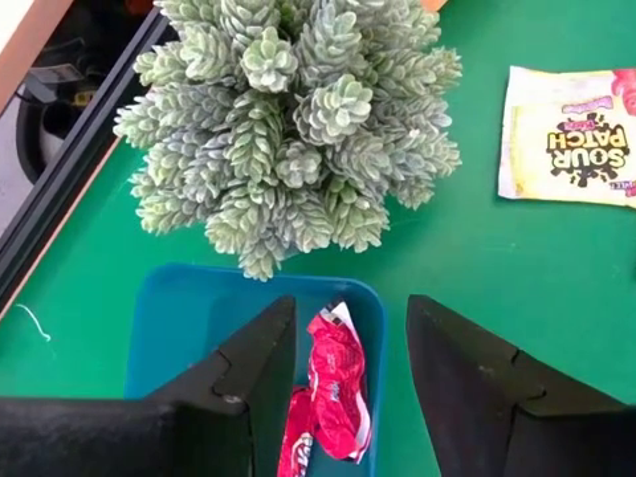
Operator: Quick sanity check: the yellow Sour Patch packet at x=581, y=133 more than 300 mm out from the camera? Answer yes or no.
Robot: No.
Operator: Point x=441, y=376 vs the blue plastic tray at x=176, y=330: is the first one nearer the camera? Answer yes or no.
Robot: Yes.
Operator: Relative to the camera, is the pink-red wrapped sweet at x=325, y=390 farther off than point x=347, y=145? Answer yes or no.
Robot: Yes.
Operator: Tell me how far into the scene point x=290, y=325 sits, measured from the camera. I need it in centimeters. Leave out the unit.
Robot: 8.9
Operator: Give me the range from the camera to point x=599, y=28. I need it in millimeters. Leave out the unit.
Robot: 257
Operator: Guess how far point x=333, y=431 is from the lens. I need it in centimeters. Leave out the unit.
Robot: 22.7
